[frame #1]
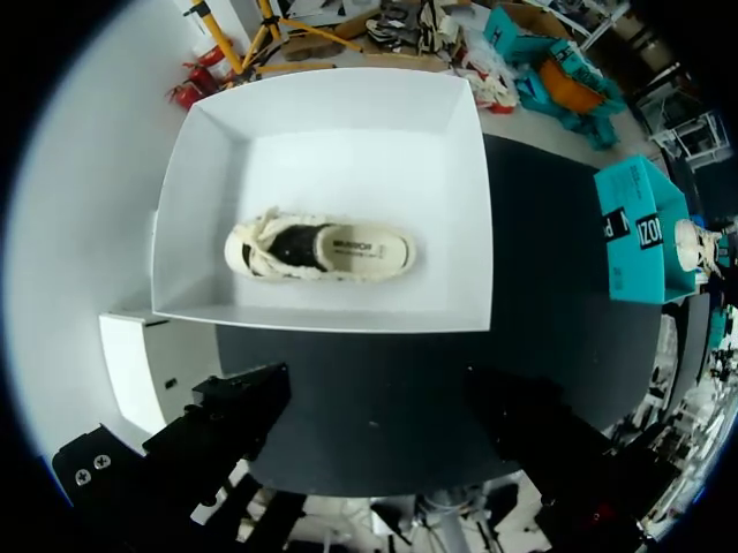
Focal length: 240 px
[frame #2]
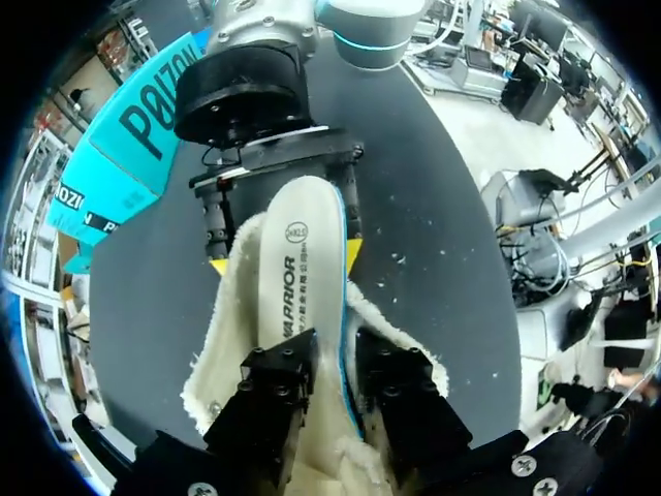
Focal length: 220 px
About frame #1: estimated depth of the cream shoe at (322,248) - 27 centimeters
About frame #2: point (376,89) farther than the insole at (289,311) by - 12 centimeters
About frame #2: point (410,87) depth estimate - 25 centimeters
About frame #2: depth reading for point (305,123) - 12 centimeters
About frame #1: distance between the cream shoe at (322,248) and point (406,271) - 13 centimeters
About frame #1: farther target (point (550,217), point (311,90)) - point (550,217)
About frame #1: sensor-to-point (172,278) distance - 24 centimeters
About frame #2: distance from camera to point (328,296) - 12 centimeters
